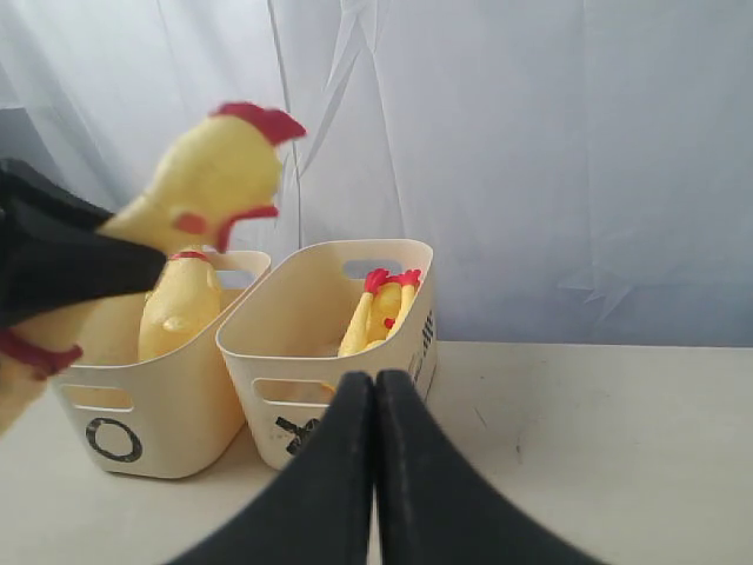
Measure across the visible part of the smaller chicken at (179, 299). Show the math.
Physical span ~ 11.0 cm
Opposite edges: (139, 334), (214, 269)
Span in the image = sqrt((214 - 139)**2 + (334 - 269)**2) = 99 px
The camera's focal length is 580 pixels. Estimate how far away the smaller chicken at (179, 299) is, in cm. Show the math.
Distance from the camera = focal length * physical span / span in the image = 580 * 11.0 / 99 = 64.4 cm
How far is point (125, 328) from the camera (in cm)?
66.6
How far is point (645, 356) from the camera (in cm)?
63.3
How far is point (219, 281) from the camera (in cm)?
69.8
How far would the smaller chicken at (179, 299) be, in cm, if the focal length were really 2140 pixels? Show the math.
Distance from the camera = focal length * physical span / span in the image = 2140 * 11.0 / 99 = 237.8 cm
